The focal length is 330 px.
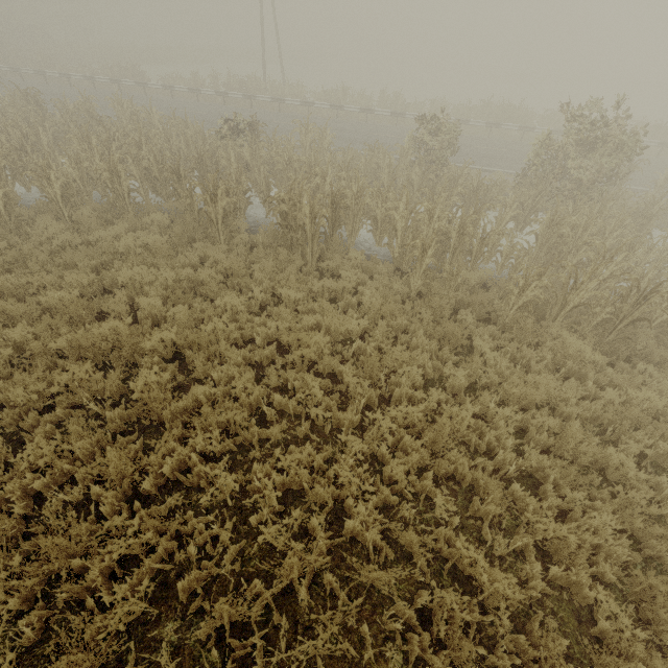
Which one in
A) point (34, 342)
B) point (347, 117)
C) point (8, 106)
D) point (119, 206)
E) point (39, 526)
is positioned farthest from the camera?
point (347, 117)

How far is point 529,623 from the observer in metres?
3.64

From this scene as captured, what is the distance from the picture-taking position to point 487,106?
22.4 metres

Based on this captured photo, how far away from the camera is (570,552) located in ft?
14.0

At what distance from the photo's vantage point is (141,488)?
165 inches

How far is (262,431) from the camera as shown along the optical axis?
4984 mm

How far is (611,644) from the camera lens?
11.5ft

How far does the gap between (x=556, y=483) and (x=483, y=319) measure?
386 cm

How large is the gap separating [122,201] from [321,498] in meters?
10.1

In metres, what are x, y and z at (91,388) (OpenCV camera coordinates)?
(-3.74, 0.85, 5.15)

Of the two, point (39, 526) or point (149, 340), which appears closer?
point (39, 526)

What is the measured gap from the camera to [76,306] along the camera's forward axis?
249 inches

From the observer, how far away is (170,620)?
11.6 feet

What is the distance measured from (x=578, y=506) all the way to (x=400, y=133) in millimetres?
20920

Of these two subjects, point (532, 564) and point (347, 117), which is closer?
point (532, 564)

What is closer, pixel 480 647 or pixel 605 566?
pixel 480 647

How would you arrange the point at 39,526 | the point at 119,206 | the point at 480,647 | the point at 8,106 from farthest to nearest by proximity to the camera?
the point at 8,106 → the point at 119,206 → the point at 39,526 → the point at 480,647

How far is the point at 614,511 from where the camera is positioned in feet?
15.0

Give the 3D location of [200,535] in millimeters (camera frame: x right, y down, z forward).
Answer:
(-1609, 2442, 4039)

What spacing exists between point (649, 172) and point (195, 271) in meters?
22.2

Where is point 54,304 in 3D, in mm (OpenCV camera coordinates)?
(-5323, -567, 6367)
